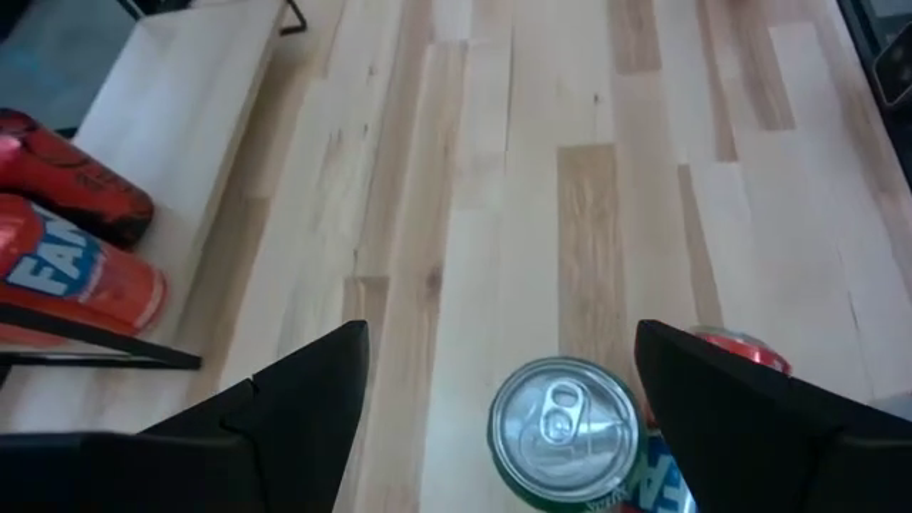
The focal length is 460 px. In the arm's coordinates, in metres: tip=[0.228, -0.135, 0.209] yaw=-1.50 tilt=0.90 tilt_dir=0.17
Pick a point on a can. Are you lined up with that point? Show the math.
Can: pixel (565, 421)
Going straight down, the gripper lands at: (515, 420)
Error right in the image ~ 0.018 m
Error up in the image ~ -0.002 m
Image right, in the arm's axes = (cos(yaw), sin(yaw)) = (cos(-1.50), sin(-1.50)) = (0.071, -0.997)
Image up, in the arm's axes = (-sin(yaw), cos(yaw)) = (0.997, 0.071)
Move = error right * image right + error up * image up = 0.018 * (0.071, -0.997) + (-0.002) * (0.997, 0.071) = (-0.001, -0.018) m
Target = tip + move = (0.228, -0.135) + (-0.001, -0.018) = (0.227, -0.153) m
Distance to move = sqrt((-0.001)**2 + (-0.018)**2) = 0.018 m
Lined up (within 0.02 m)? 0.018 < 0.02, so yes
